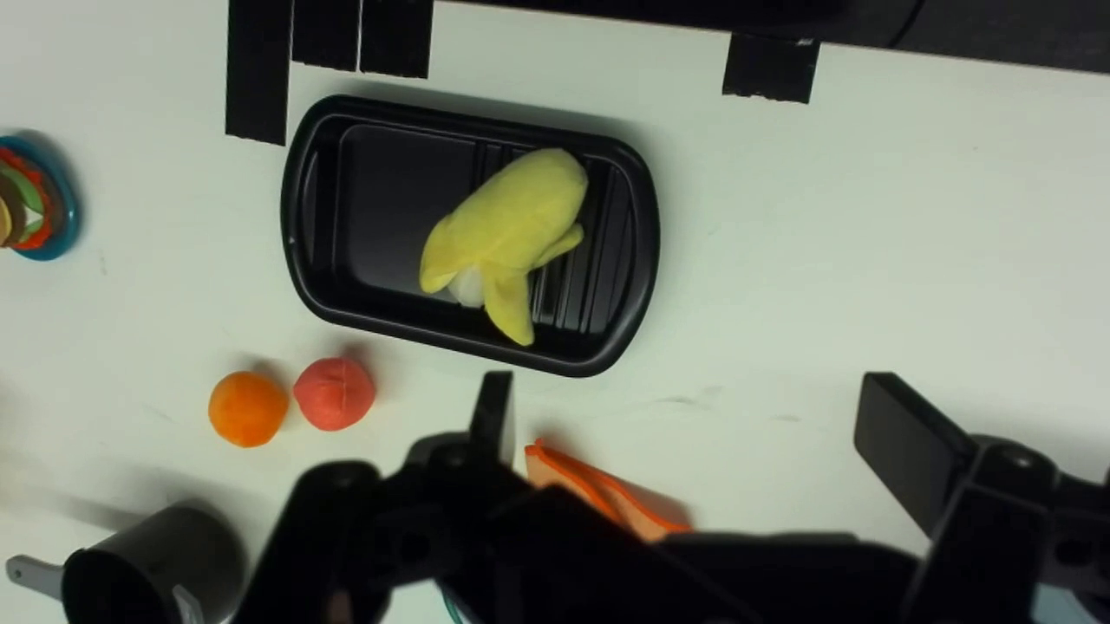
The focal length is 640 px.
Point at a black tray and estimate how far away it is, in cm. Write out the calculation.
Pixel: (399, 199)
Edge pixels: (280, 207), (657, 268)
Apparent size = sqrt((657 - 280)**2 + (268 - 207)**2) = 382 px
Physical size ~ 25.6 cm
Distance = focal length * physical size / apparent size = 640 * 25.6 / 382 = 42.9 cm
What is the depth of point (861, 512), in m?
0.418
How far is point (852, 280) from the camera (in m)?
0.385
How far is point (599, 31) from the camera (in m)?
0.385
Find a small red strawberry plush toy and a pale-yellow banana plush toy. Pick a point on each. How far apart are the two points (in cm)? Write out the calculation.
Small red strawberry plush toy: pixel (334, 393), depth ~ 43.8 cm
Pale-yellow banana plush toy: pixel (516, 217), depth ~ 35.9 cm
Difference in the image plane ~ 17.0 cm
Depth difference = 43.8 - 35.9 = 7.9 cm
Straight-line distance = sqrt(difference in the image plane**2 + depth difference**2) = sqrt(17.0**2 + 7.9**2) = 18.7 cm
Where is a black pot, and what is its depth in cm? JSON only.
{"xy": [195, 555], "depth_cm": 50.6}
